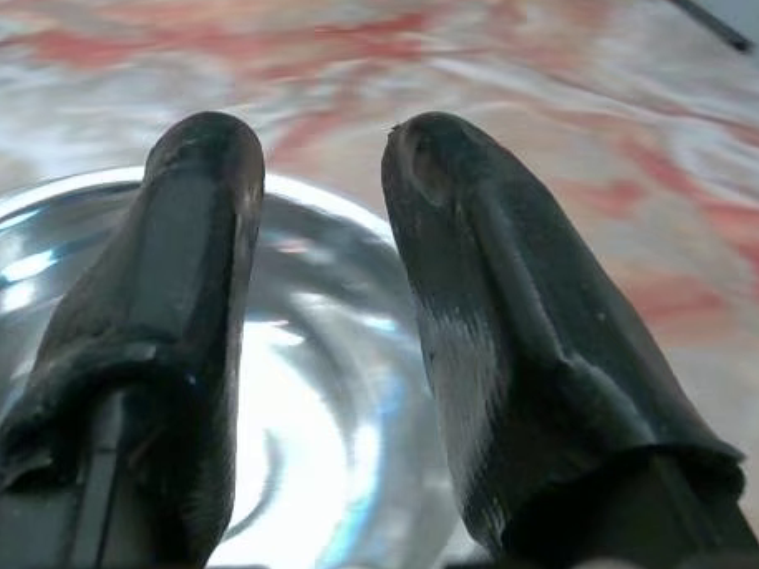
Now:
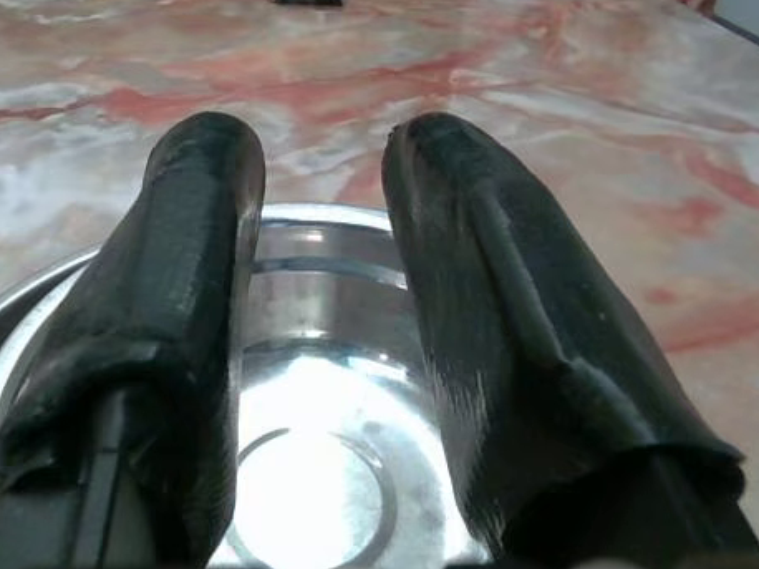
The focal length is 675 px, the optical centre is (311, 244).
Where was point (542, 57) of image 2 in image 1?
[495, 26]
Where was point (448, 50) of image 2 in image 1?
[400, 11]
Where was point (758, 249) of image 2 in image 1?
[675, 235]
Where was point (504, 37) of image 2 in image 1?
[460, 2]
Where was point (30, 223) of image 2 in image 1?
out of view
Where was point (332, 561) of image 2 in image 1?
hidden
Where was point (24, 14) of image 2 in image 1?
out of view
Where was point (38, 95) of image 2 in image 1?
out of view
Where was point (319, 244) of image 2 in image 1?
hidden
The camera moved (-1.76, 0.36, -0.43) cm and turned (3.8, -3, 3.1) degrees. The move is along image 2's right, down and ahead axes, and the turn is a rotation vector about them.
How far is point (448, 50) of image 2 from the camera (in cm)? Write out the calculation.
In image 1: (400, 11)
Lens distortion: small
Without the rotation = (400, 11) rotated by (-3.8, 3, -3.1) degrees = (423, 53)
Disparity in x = 423 - 448 = -25 px
Pixels from centre = 423 - 311 = 112 px
Depth = (focal length × move right - pixels from centre × move ahead) / disparity = (675 × (-1.76) - 112 × (-0.43)) / (-25) = (-1188 - (-48.16)) / (-25) = -1139.84 / (-25) = 45.6 cm
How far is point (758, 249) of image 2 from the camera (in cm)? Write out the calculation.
In image 1: (675, 235)
Lens distortion: small
Without the rotation = (675, 235) rotated by (-3.8, 3, -3.1) degrees = (722, 259)
Disparity in x = 722 - 758 = -36 px
Pixels from centre = 722 - 311 = 411 px
Depth = (focal length × move right - pixels from centre × move ahead) / disparity = (675 × (-1.76) - 411 × (-0.43)) / (-36) = (-1188 - (-176.73)) / (-36) = -1011.27 / (-36) = 28.1 cm
